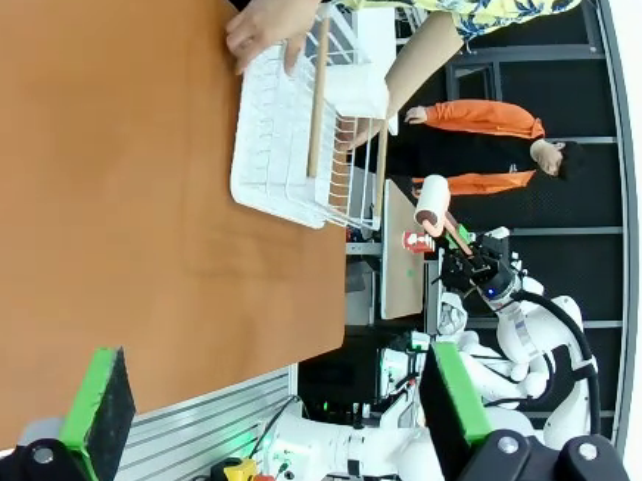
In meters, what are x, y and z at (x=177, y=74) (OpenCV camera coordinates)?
(-0.178, -0.208, 0.629)

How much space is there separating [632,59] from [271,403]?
3.42 metres

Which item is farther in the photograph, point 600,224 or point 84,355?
point 600,224

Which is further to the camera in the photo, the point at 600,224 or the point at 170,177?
the point at 600,224

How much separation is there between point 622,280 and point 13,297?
11.791 ft

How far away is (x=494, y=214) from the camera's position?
345.7cm

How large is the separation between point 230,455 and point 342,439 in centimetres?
28.4

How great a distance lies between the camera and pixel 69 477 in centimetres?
10.5

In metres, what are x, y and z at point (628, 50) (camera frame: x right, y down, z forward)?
(2.167, -1.270, 3.128)

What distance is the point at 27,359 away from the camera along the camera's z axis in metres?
0.41

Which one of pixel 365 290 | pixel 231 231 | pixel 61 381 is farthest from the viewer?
pixel 365 290

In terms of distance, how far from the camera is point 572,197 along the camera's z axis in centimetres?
330.8

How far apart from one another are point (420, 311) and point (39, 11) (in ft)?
7.38

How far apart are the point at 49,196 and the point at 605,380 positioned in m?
3.61

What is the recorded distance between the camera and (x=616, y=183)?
323.0cm

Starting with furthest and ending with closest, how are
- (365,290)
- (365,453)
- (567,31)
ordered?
(567,31), (365,290), (365,453)

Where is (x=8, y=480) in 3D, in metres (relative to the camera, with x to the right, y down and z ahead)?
(-0.073, 0.059, 0.104)

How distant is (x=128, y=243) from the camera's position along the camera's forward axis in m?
0.55

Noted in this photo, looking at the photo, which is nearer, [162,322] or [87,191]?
[87,191]

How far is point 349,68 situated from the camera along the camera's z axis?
101.4 centimetres

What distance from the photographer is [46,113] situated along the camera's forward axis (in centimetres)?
42.8

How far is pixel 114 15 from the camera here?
510 millimetres

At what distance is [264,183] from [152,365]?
0.37m
